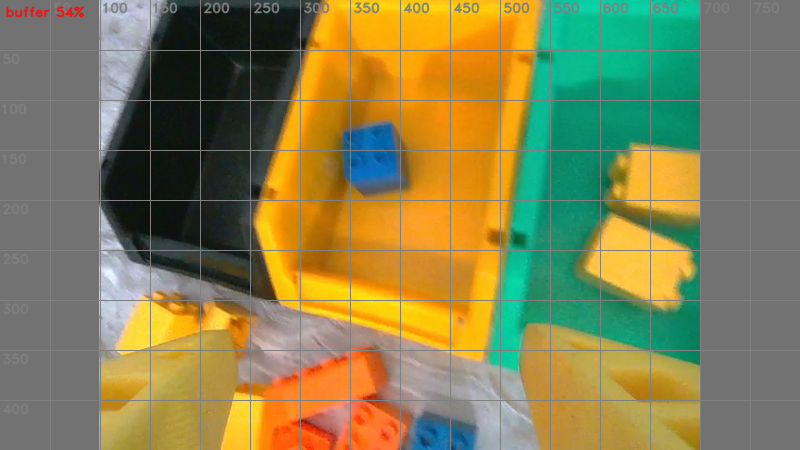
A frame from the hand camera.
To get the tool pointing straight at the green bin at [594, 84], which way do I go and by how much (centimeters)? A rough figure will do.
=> 13 centimetres to the right, 2 centimetres up
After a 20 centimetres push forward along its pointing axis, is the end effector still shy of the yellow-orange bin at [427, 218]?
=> nope
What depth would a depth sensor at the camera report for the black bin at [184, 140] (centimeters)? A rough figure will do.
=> roughly 32 centimetres
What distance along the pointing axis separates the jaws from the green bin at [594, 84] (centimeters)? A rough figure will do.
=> roughly 19 centimetres
